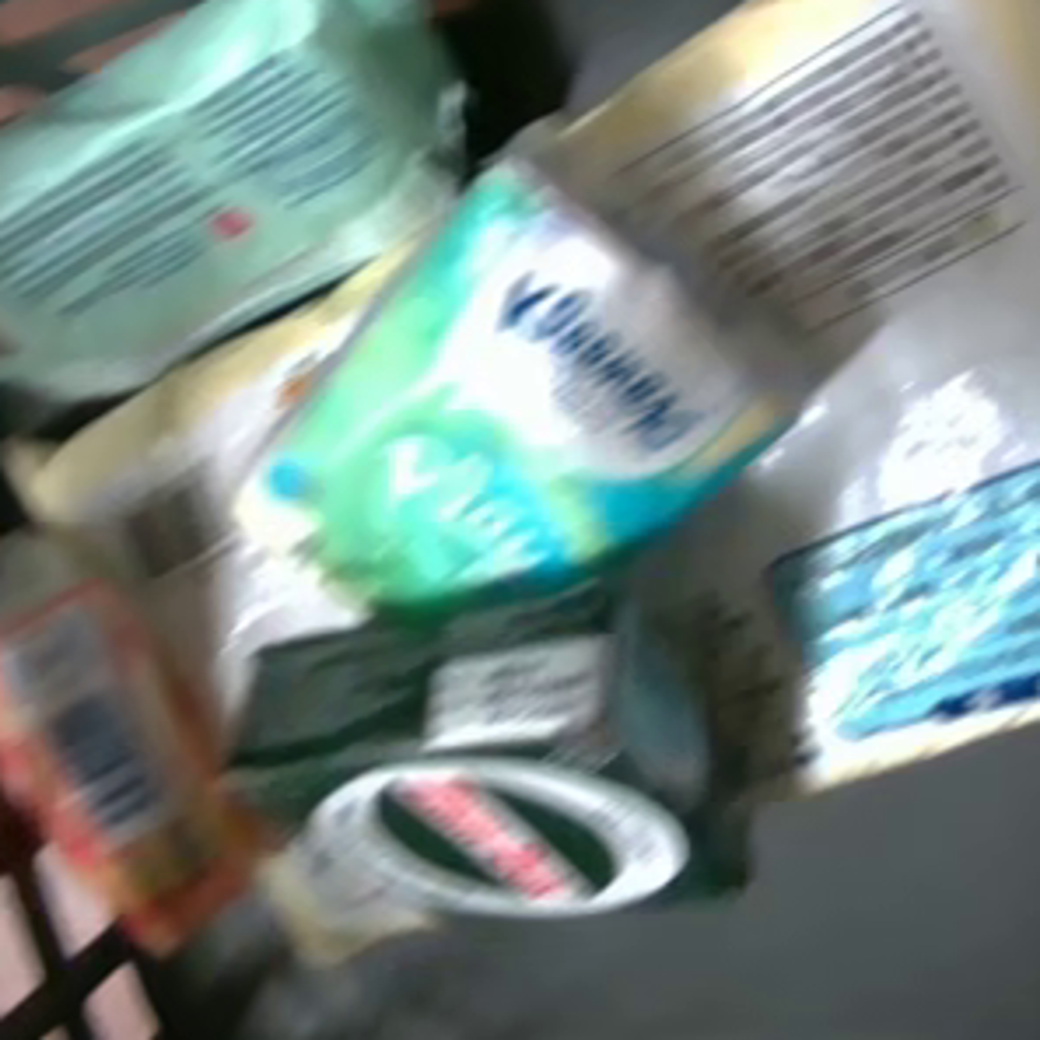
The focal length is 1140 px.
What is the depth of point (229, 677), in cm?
21.8
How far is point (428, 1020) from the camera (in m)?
0.263
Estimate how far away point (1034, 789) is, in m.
0.214
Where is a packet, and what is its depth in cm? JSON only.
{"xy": [225, 169], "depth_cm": 17.5}
